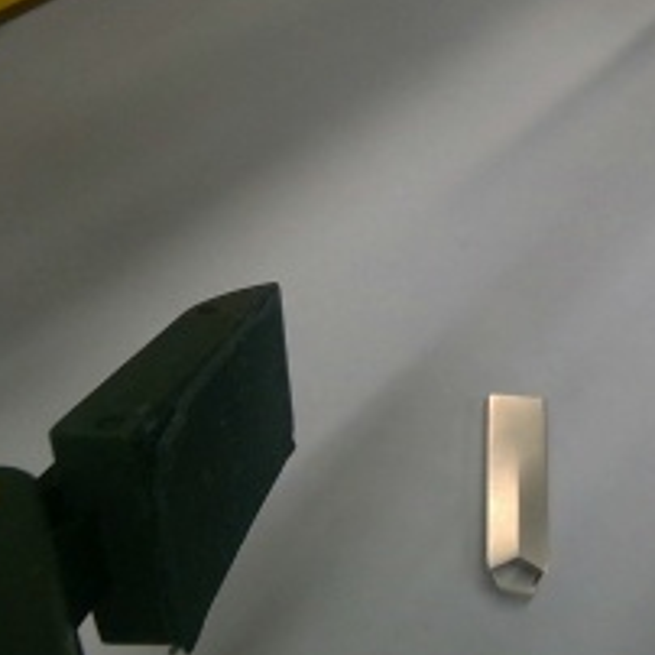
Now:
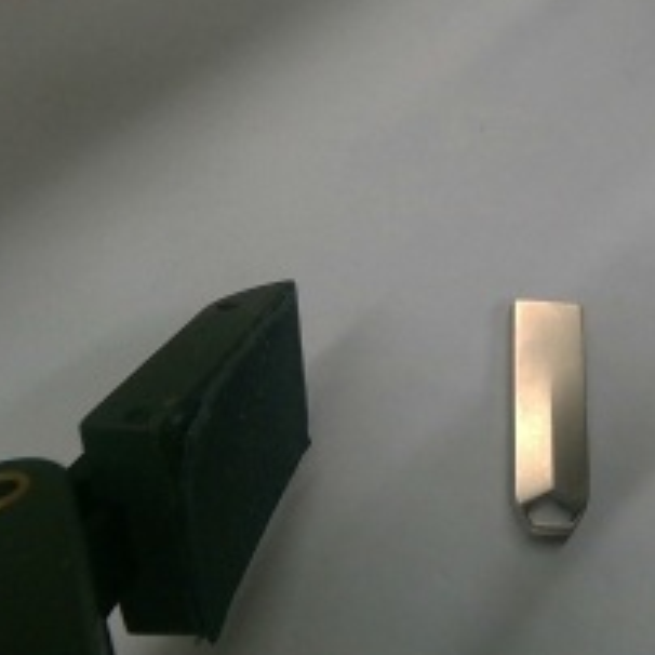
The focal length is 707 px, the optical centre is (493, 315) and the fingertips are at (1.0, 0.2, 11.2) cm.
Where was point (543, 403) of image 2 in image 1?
[511, 483]
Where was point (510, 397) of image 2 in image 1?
[484, 476]
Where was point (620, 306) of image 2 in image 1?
[579, 400]
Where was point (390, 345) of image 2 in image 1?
[377, 433]
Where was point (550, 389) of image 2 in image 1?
[518, 470]
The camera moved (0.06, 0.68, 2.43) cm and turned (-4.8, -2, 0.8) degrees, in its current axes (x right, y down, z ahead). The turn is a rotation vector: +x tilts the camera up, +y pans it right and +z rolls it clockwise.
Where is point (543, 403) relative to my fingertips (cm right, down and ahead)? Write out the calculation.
In image 1: (511, 483)
Lens distortion: small
Corrected for the turn = (511, 483) rotated by (4.8, 2, -0.8) degrees = (537, 421)
Shift in y = 421 - 403 = 18 px
Pixels from centre = 421 - 315 = 106 px
Depth = (focal length * move down - pixels from centre * move ahead) / shift = (707 * 0.68 - 106 * 2.43) / 18 = (480.76 - 257.58) / 18 = 223.18 / 18 = 12.4 cm
Right of the camera = (x - centre x) * depth / focal length = (543 - 493) * 12.4 / 707 = 0.9 cm
Down from the camera = (y - centre y) * depth / focal length = (403 - 315) * 12.4 / 707 = 1.5 cm
From the fingertips = (right, down, depth) - fingertips = (0.9, 1.5, 12.4) - (1.0, 0.2, 11.2) = (-0.1, 1.3, 1.2) cm
Between the fingers? maybe
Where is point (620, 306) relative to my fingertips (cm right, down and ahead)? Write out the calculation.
In image 1: (579, 400)
Lens distortion: small
Corrected for the turn = (579, 400) rotated by (4.8, 2, -0.8) degrees = (604, 339)
Shift in y = 339 - 306 = 33 px
Pixels from centre = 339 - 315 = 24 px
Depth = (focal length * move down - pixels from centre * move ahead) / shift = (707 * 0.68 - 24 * 2.43) / 33 = (480.76 - 58.32) / 33 = 422.44 / 33 = 12.8 cm
Right of the camera = (x - centre x) * depth / focal length = (620 - 493) * 12.8 / 707 = 2.3 cm
Down from the camera = (y - centre y) * depth / focal length = (306 - 315) * 12.8 / 707 = -0.2 cm
From the fingertips = (right, down, depth) - fingertips = (2.3, -0.2, 12.8) - (1.0, 0.2, 11.2) = (1.3, -0.4, 1.6) cm
Between the fingers? no
